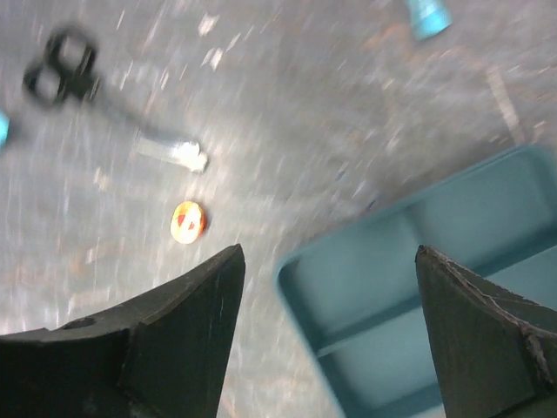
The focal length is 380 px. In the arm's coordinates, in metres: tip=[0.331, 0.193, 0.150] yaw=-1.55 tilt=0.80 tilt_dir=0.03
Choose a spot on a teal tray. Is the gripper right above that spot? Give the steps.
Teal tray: pixel (495, 217)
Spot straight below the gripper: (332, 215)
Offset right in the picture: about 0.125 m
Offset up in the picture: about -0.001 m
Picture right, in the arm's axes = (cos(yaw), sin(yaw)) = (cos(-1.55), sin(-1.55)) = (0.021, -1.000)
Picture up, in the arm's axes = (-sin(yaw), cos(yaw)) = (1.000, 0.021)
Move = offset right * picture right + offset up * picture up = 0.125 * (0.021, -1.000) + (-0.001) * (1.000, 0.021) = (0.002, -0.125) m
Goal = tip + move = (0.331, 0.193) + (0.002, -0.125) = (0.333, 0.068) m
Length of the move = sqrt(0.002^2 + (-0.125)^2) = 0.125 m
Lined up (within 0.02 m)? 0.125 >= 0.02, so no
